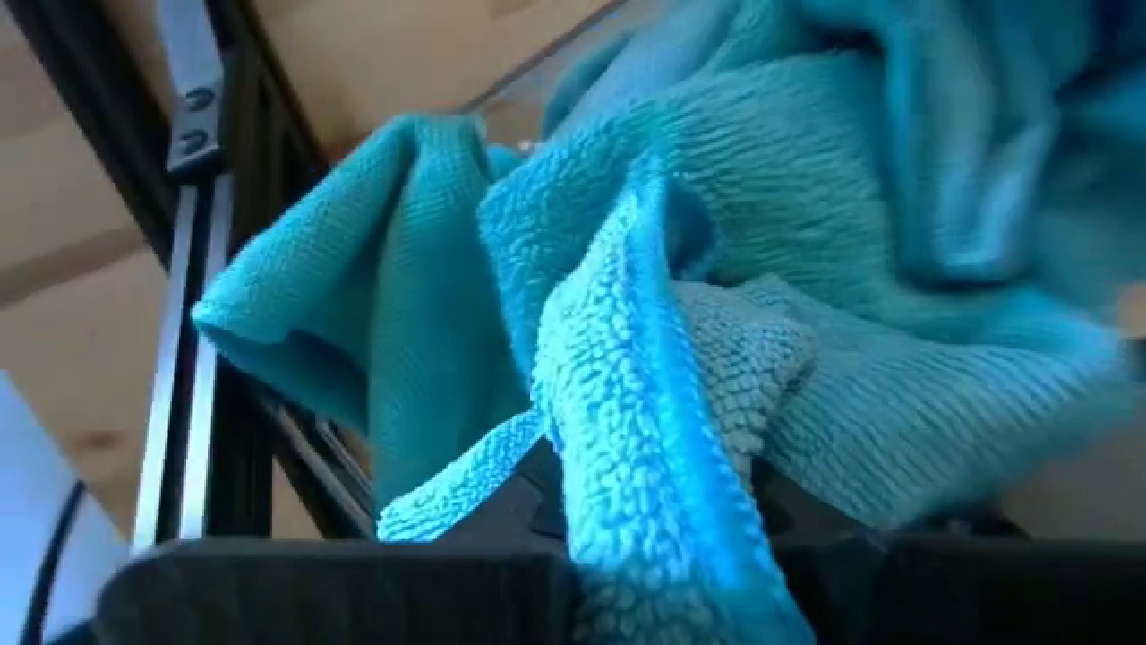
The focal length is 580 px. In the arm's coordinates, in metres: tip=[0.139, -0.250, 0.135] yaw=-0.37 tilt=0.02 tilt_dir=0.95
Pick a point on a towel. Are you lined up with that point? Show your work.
Towel: at (790, 267)
Where the gripper would land: (600, 261)
Gap right in the picture: about 0.036 m
Gap up in the picture: about 0.025 m
Picture right, in the arm's axes = (cos(yaw), sin(yaw)) = (cos(-0.37), sin(-0.37)) = (0.932, -0.362)
Picture up, in the arm's axes = (-sin(yaw), cos(yaw)) = (0.362, 0.932)
Move = gap right * picture right + gap up * picture up = 0.036 * (0.932, -0.362) + 0.025 * (0.362, 0.932) = (0.043, 0.010) m
Target = tip + move = (0.139, -0.250) + (0.043, 0.010) = (0.182, -0.240) m
Distance to move = sqrt(0.043^2 + 0.010^2) = 0.044 m
Lined up (within 0.02 m)? 0.044 >= 0.02, so no
